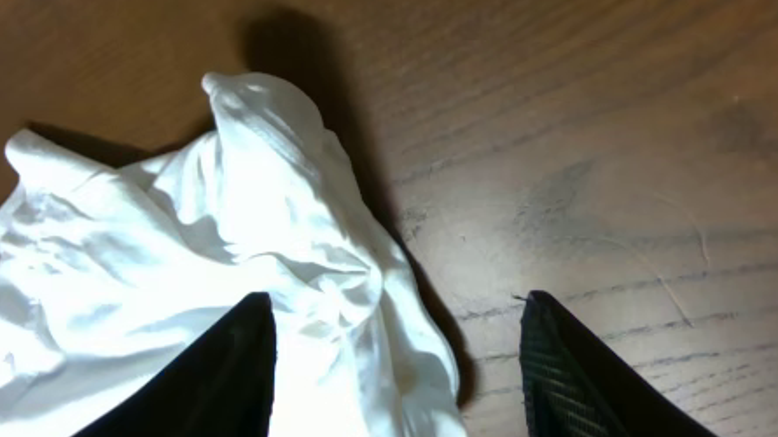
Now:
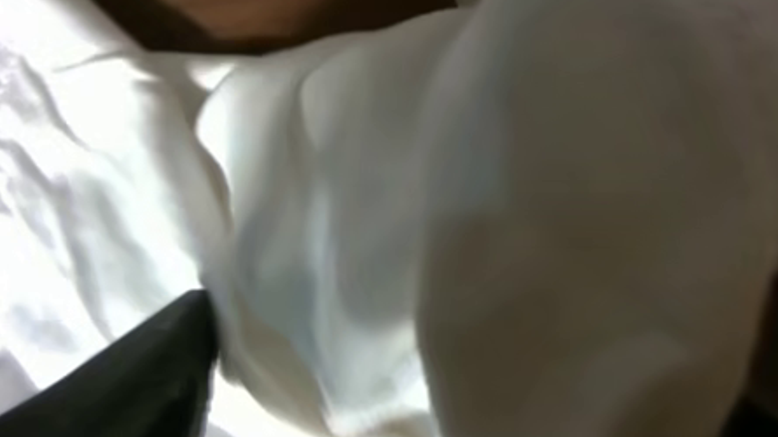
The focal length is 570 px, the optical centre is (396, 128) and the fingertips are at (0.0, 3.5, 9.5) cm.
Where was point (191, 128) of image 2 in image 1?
[148, 187]
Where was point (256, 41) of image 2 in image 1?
[166, 146]
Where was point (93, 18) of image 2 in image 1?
[87, 160]
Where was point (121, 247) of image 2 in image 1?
[124, 250]
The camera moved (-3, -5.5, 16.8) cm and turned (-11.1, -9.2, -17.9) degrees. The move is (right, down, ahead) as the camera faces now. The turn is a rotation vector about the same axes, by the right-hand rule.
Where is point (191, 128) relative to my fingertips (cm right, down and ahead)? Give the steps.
In image 1: (148, 187)
Lens distortion: small
With the camera's turn undone = (148, 187) rotated by (11.1, 9.2, 17.9) degrees = (258, 16)
Shift in y = 16 − 128 = -112 px
Pixels from centre = 16 − 128 = -112 px
Depth = (focal length × move down − pixels from centre × move ahead) / shift = (570 × (-5.5) − (-112) × 16.8) / (-112) = (-3135 − (-1881.6)) / (-112) = -1253.4 / (-112) = 11.2 cm
Right of the camera = (x − centre x) × depth / focal length = (191 − 396) × 11.2 / 570 = -4.0 cm
Down from the camera = (y − centre y) × depth / focal length = (128 − 128) × 11.2 / 570 = 0.0 cm
Offset = (right, down, depth) − fingertips = (-4.0, 0.0, 11.2) − (0.0, 3.5, 9.5) = (-4.0, -3.5, 1.7) cm
Would closing now pinch that exact spot? no
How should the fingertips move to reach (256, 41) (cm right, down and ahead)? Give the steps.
In image 1: (166, 146)
Lens distortion: small
With the camera's turn undone = (166, 146) rotated by (11.1, 9.2, 17.9) degrees = (284, -18)
Shift in y = -18 − 41 = -59 px
Pixels from centre = -18 − 128 = -146 px
Depth = (focal length × move down − pixels from centre × move ahead) / shift = (570 × (-5.5) − (-146) × 16.8) / (-59) = (-3135 − (-2452.8)) / (-59) = -682.2 / (-59) = 11.6 cm
Right of the camera = (x − centre x) × depth / focal length = (256 − 396) × 11.6 / 570 = -2.8 cm
Down from the camera = (y − centre y) × depth / focal length = (41 − 128) × 11.6 / 570 = -1.8 cm
Offset = (right, down, depth) − fingertips = (-2.8, -1.8, 11.6) − (0.0, 3.5, 9.5) = (-2.8, -5.3, 2.1) cm
Would closing now pinch that exact spot? no
